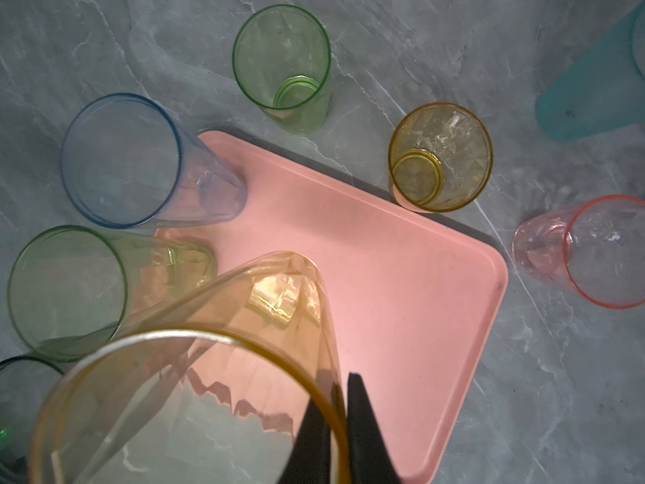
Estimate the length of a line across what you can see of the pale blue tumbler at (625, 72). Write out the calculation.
Actual size ≈ 7.1 cm
Opposite edges: (611, 30), (641, 120)
Apparent size = √((641 - 611)² + (120 - 30)²) = 95 px
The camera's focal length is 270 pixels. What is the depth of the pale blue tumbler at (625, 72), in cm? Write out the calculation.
Depth = focal length · actual size / apparent size = 270 · 7.1 / 95 = 20.2 cm
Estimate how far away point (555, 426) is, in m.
0.299
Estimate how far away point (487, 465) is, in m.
0.301
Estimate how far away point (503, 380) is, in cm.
30.2
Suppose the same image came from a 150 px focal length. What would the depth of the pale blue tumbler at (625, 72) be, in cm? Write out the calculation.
Depth = focal length · actual size / apparent size = 150 · 7.1 / 95 = 11.2 cm
